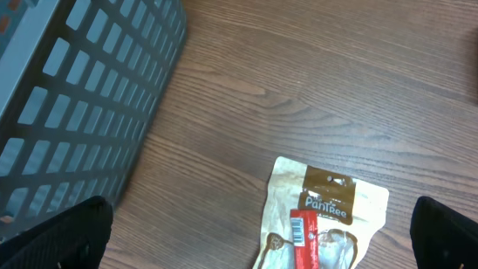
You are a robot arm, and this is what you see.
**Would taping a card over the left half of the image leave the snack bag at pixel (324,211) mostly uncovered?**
yes

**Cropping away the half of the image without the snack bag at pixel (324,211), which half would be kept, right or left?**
right

